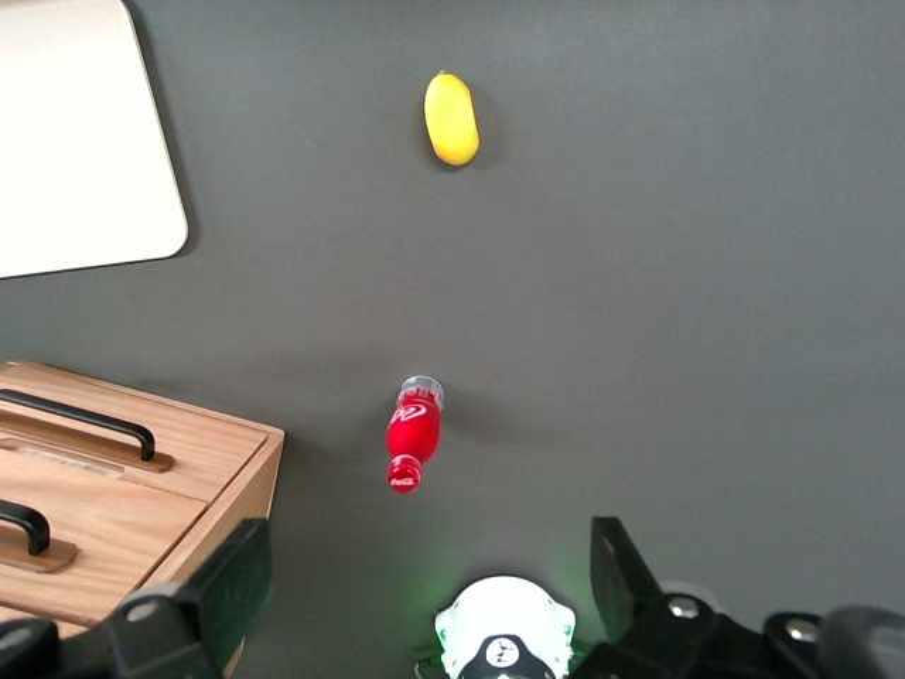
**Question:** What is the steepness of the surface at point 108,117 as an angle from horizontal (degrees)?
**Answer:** 1 degree

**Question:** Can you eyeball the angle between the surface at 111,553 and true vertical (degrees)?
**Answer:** 2 degrees

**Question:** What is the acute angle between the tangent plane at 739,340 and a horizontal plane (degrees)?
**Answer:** 0 degrees

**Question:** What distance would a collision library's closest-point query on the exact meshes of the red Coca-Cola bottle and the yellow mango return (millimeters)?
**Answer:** 238 mm

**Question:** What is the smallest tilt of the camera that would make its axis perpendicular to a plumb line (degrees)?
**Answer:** 73 degrees

